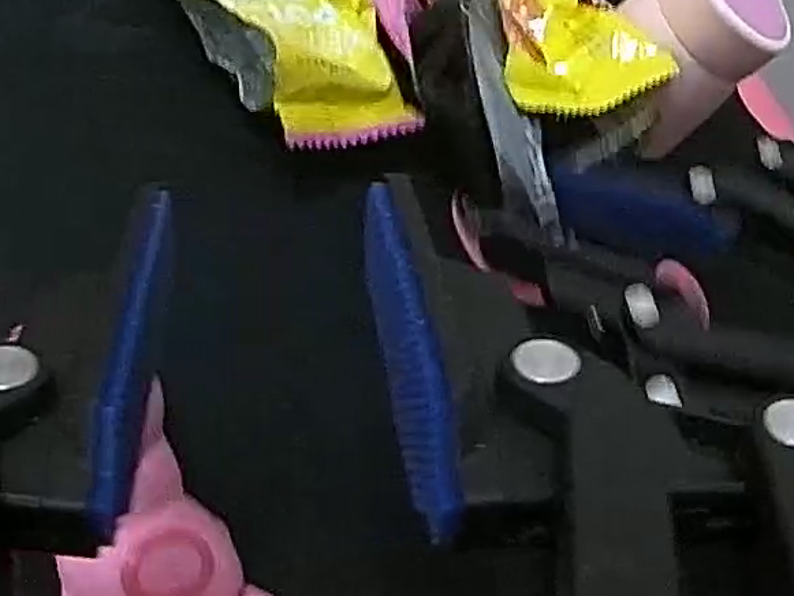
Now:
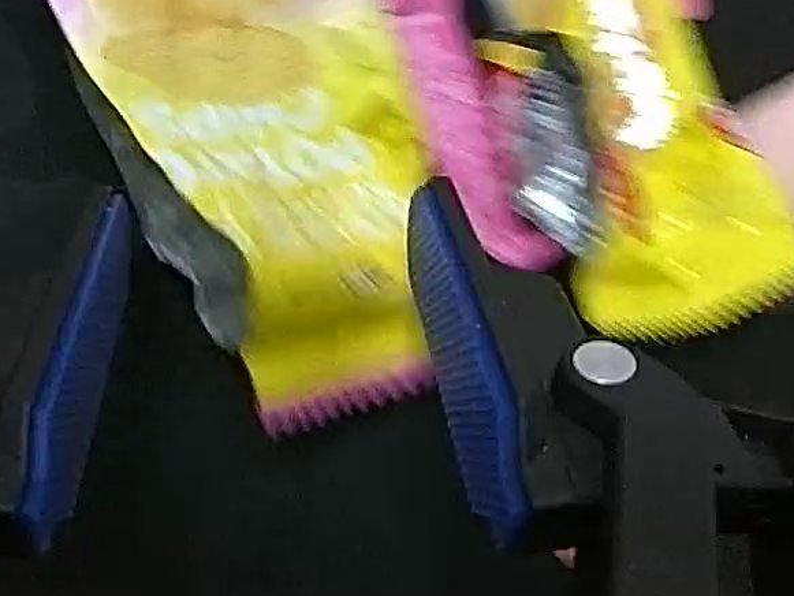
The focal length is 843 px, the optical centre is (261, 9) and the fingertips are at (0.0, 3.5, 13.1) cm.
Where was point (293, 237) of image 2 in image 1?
[299, 44]
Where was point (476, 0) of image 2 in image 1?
out of view
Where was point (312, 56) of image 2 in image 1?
out of view
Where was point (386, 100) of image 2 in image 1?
out of view
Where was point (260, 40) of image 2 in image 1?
out of view
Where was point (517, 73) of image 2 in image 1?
out of view
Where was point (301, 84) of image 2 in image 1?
out of view
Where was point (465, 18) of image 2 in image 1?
out of view
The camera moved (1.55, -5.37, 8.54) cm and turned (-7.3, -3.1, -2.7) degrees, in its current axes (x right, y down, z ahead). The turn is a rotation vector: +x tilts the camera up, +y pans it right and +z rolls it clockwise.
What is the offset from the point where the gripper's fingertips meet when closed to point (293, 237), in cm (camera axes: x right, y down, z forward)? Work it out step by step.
Same point in image 1: (299, 44)
Lens distortion: small
Corrected for the turn = (299, 44) rotated by (7.3, 3.1, 2.7) degrees = (346, -61)
Shift in y = -61 − 237 = -298 px
Pixels from centre = -61 − 9 = -70 px
Depth = (focal length × move down − pixels from centre × move ahead) / shift = (843 × (-5.37) − (-70) × 8.54) / (-298) = (-4526.91 − (-597.8)) / (-298) = -3929.11 / (-298) = 13.2 cm
Right of the camera = (x − centre x) × depth / focal length = (293 − 261) × 13.2 / 843 = 0.5 cm
Down from the camera = (y − centre y) × depth / focal length = (237 − 9) × 13.2 / 843 = 3.6 cm
From the fingertips = (right, down, depth) − fingertips = (0.5, 3.6, 13.2) − (0.0, 3.5, 13.1) = (0.5, 0.1, 0.1) cm
Would closing now pinch that exact spot? yes
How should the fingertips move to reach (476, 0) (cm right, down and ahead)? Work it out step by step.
Same point in image 1: out of view, so can't triangulate
Estimated depth ≈ 17.6 cm
Right of the camera = (x − centre x) × depth / focal length = (476 − 261) × 17.6 / 843 = 4.5 cm
Down from the camera = (y − centre y) × depth / focal length = (0 − 9) × 17.6 / 843 = -0.2 cm
From the fingertips = (right, down, depth) − fingertips = (4.5, -0.2, 17.6) − (0.0, 3.5, 13.1) = (4.5, -3.7, 4.5) cm
Would closing now pinch that exact spot? no
